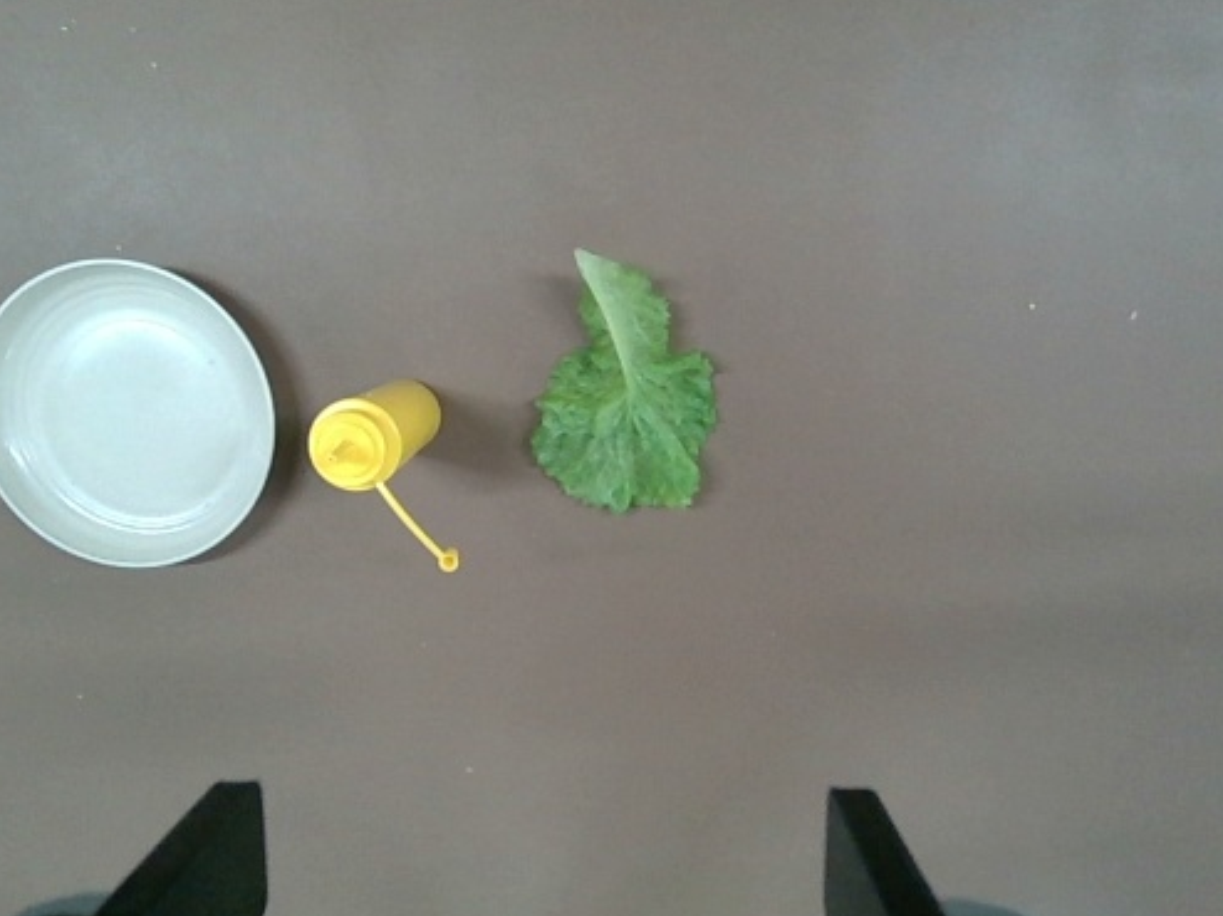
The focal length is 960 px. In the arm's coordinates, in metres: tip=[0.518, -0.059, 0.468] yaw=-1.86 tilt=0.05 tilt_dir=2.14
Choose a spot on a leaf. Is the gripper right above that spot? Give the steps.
Leaf: pixel (625, 407)
Spot straight below the gripper: (617, 445)
Gap right in the picture ≈ 0.005 m
Gap up in the picture ≈ 0.025 m
Picture right, in the arm's axes = (cos(yaw), sin(yaw)) = (cos(-1.86), sin(-1.86)) = (-0.285, -0.958)
Picture up, in the arm's axes = (-sin(yaw), cos(yaw)) = (0.958, -0.285)
Move = gap right × picture right + gap up × picture up = 0.005 × (-0.285, -0.958) + 0.025 × (0.958, -0.285) = (0.023, -0.012) m
New position = tip + move = (0.518, -0.059) + (0.023, -0.012) = (0.541, -0.071) m
Length of the move = √(0.023² + (-0.012)²) = 0.026 m
Lined up (within 0.02 m)? 0.026 ≥ 0.02, so no
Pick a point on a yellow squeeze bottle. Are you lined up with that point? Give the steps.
Yellow squeeze bottle: pixel (367, 434)
Spot straight below the gripper: (617, 445)
Gap right in the picture ≈ -0.122 m
Gap up in the picture ≈ 0.025 m
Picture right, in the arm's axes = (cos(yaw), sin(yaw)) = (cos(-1.86), sin(-1.86)) = (-0.285, -0.958)
Picture up, in the arm's axes = (-sin(yaw), cos(yaw)) = (0.958, -0.285)
Move = gap right × picture right + gap up × picture up = -0.122 × (-0.285, -0.958) + 0.025 × (0.958, -0.285) = (0.059, 0.110) m
New position = tip + move = (0.518, -0.059) + (0.059, 0.110) = (0.577, 0.051) m
Length of the move = √(0.059² + 0.110²) = 0.125 m
Lined up (within 0.02 m)? 0.125 ≥ 0.02, so no
